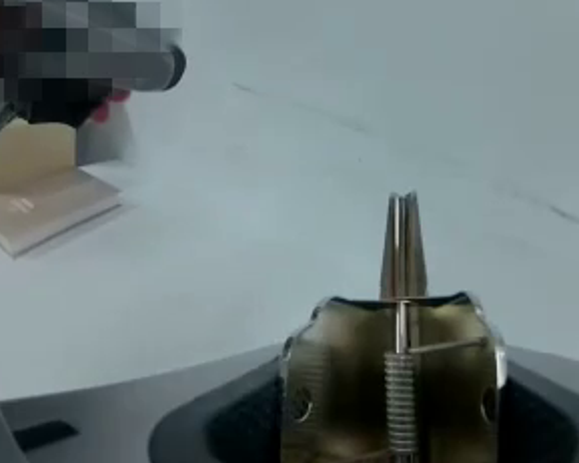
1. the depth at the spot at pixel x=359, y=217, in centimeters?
Close to 63.6 cm.
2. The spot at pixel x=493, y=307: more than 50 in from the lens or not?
no
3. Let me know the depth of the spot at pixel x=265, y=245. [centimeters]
The depth is 72.3 cm.
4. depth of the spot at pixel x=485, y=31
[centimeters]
The depth is 39.9 cm.
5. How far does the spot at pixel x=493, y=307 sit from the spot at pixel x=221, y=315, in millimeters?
Close to 605 mm.
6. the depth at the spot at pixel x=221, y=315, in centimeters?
About 66.5 cm from the camera.
